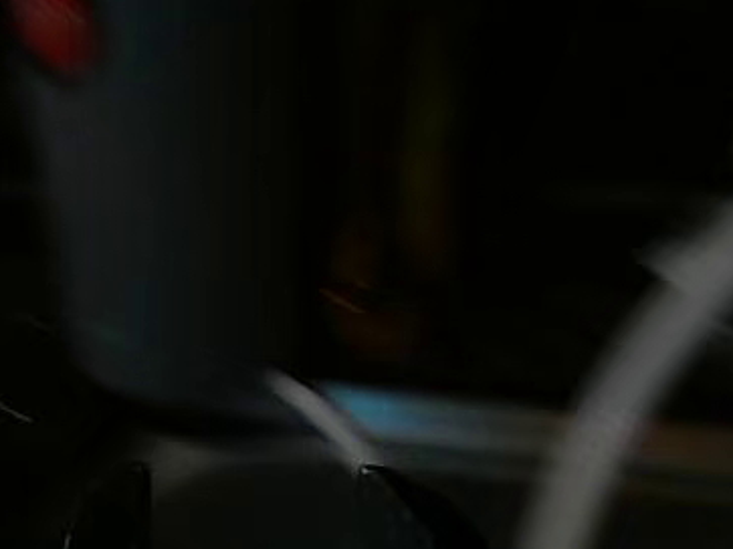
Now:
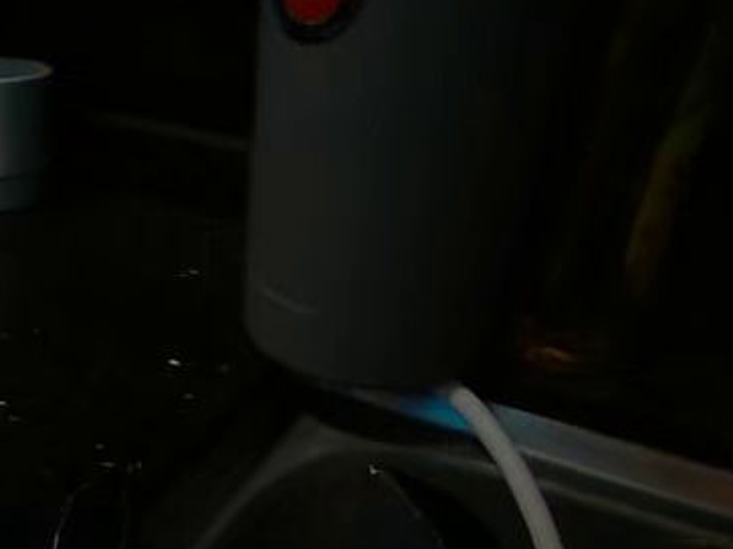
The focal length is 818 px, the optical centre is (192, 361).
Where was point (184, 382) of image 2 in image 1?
[33, 429]
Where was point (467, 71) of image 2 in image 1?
[212, 88]
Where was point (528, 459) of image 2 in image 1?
[360, 436]
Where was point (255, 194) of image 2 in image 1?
[58, 235]
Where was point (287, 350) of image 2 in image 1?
[119, 376]
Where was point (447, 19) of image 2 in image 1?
[180, 43]
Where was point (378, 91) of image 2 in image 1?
[136, 119]
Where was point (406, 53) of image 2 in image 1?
[152, 80]
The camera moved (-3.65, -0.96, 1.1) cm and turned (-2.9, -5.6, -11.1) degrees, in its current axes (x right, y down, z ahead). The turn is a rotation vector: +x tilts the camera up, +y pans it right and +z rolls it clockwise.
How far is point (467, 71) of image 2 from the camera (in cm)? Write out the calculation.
In image 1: (212, 88)
Lens distortion: small
Without the rotation = (212, 88) rotated by (2.9, 5.6, 11.1) degrees = (351, 55)
Parallax in x = 351 − 467 = -116 px
Pixels from centre = 351 − 192 = 159 px
Depth = (focal length × move right − pixels from centre × move ahead) / parallax = (818 × (-3.65) − 159 × 1.1) / (-116) = (-2985.7 − 174.9) / (-116) = -3160.6 / (-116) = 27.2 cm
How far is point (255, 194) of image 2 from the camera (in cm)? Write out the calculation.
In image 1: (58, 235)
Lens distortion: small
Without the rotation = (58, 235) rotated by (2.9, 5.6, 11.1) degrees = (168, 178)
Parallax in x = 168 − 255 = -87 px
Pixels from centre = 168 − 192 = -24 px
Depth = (focal length × move right − pixels from centre × move ahead) / parallax = (818 × (-3.65) − (-24) × 1.1) / (-87) = (-2985.7 − (-26.4)) / (-87) = -2959.3 / (-87) = 34.0 cm
